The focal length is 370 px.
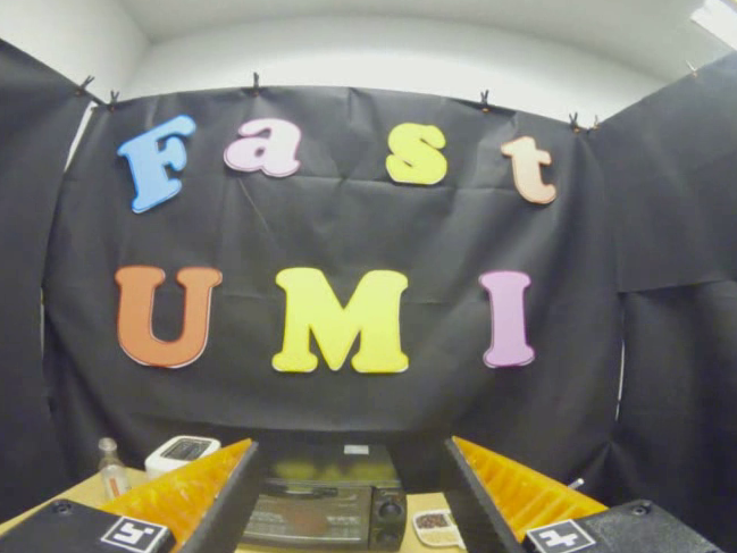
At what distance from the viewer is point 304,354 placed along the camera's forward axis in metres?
0.830

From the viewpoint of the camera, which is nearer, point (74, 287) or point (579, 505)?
point (579, 505)

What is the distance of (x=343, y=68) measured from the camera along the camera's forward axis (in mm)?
1010

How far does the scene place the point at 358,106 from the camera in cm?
97.5

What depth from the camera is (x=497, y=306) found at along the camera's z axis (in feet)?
2.958

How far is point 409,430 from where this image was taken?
820mm

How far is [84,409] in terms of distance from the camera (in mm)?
712

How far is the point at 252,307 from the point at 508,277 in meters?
0.654

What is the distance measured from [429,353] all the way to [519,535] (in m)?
0.814

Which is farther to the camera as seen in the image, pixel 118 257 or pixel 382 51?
pixel 382 51

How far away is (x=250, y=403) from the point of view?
2.576 feet

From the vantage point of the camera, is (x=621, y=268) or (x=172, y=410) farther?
(x=621, y=268)

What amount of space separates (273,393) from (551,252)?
2.781 ft

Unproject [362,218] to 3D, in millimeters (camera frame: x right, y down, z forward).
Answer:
(-14, -167, 910)

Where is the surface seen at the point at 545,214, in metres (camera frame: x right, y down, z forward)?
(0.519, -0.218, 0.972)

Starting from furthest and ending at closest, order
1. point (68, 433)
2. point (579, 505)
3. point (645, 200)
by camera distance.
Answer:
1. point (645, 200)
2. point (68, 433)
3. point (579, 505)

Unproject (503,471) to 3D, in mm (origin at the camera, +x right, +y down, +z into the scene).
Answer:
(49, 78, 105)

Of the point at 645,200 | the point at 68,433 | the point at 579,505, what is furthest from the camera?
the point at 645,200

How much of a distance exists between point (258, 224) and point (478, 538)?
0.890 meters

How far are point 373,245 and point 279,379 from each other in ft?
1.423

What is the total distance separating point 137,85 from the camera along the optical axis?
3.095 feet

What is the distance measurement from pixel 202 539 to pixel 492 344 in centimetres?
90.0

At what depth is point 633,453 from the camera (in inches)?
30.78
